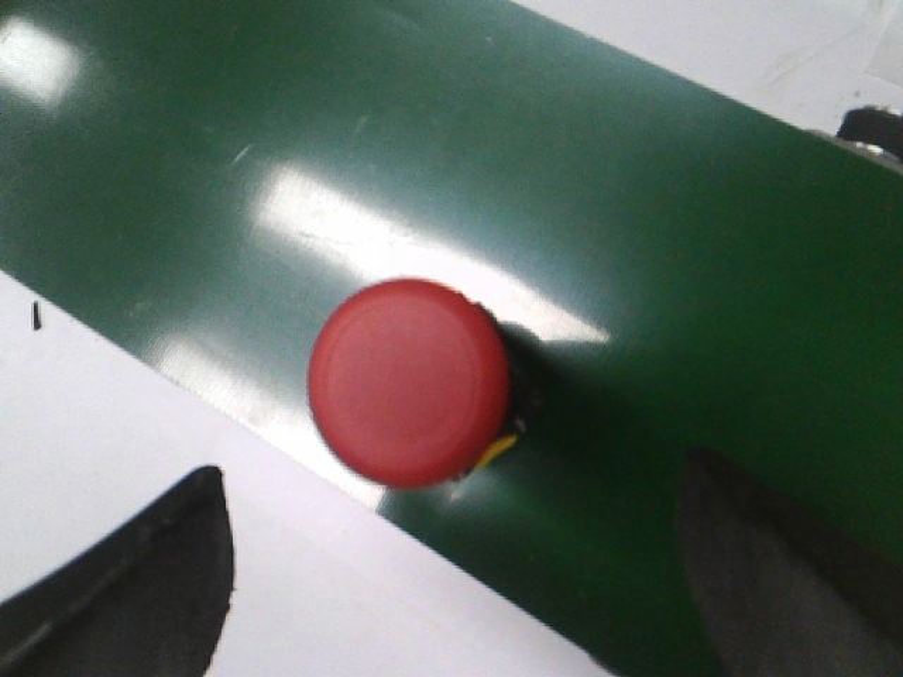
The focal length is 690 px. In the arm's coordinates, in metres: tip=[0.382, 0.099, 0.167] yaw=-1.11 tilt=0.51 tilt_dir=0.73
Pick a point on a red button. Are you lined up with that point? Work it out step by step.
Red button: at (409, 363)
Spot straight below the gripper: (506, 472)
Error right in the picture ≈ -0.006 m
Error up in the picture ≈ 0.024 m
Picture right, in the arm's axes = (cos(yaw), sin(yaw)) = (cos(-1.11), sin(-1.11)) = (0.445, -0.896)
Picture up, in the arm's axes = (-sin(yaw), cos(yaw)) = (0.896, 0.445)
Move = error right × picture right + error up × picture up = -0.006 × (0.445, -0.896) + 0.024 × (0.896, 0.445) = (0.019, 0.016) m
Goal = tip + move = (0.382, 0.099) + (0.019, 0.016) = (0.401, 0.115) m
Length of the move = √(0.019² + 0.016²) = 0.025 m
Lined up (within 0.02 m)? 0.025 ≥ 0.02, so no
